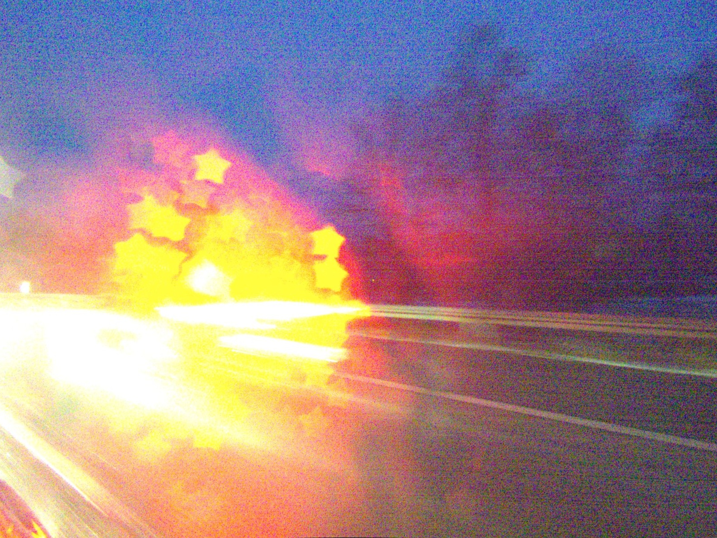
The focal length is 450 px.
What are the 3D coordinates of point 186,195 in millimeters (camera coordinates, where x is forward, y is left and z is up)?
(60484, 23417, 9746)

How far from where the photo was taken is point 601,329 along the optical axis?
7917 millimetres

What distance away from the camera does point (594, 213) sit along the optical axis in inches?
922

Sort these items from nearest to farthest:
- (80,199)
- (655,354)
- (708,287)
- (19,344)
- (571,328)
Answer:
(80,199)
(655,354)
(571,328)
(19,344)
(708,287)

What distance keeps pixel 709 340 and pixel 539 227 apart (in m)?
16.6

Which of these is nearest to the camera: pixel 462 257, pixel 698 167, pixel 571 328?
pixel 571 328

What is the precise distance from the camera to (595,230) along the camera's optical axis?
25.6 metres

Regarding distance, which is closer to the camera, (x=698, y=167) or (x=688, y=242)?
(x=698, y=167)

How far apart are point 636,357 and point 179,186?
204 ft

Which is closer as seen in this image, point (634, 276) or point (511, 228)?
point (634, 276)

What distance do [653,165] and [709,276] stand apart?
375 inches

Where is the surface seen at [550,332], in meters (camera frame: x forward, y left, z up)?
(8.53, -3.65, -1.18)

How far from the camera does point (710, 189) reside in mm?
26387

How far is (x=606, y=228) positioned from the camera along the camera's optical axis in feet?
83.3

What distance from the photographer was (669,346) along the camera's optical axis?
25.4ft

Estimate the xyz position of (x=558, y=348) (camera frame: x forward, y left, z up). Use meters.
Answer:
(8.47, -3.77, -1.46)

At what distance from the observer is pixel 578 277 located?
26.0 m

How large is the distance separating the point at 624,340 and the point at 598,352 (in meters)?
0.89

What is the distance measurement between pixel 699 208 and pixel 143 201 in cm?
5373

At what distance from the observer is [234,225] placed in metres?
65.2

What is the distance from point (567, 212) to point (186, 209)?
5316 centimetres

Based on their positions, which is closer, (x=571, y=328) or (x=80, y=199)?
(x=80, y=199)

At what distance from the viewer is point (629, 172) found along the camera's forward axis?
114 feet
